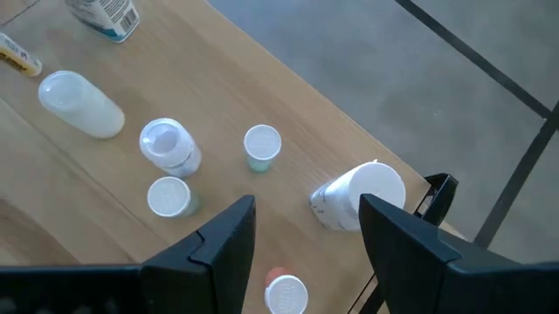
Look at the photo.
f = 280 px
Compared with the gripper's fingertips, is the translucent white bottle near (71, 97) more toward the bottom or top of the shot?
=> top
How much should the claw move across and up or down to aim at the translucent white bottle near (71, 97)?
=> left 15.7 cm / up 2.7 cm
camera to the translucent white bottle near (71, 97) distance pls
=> 19.0 cm
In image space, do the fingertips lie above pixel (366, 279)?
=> yes
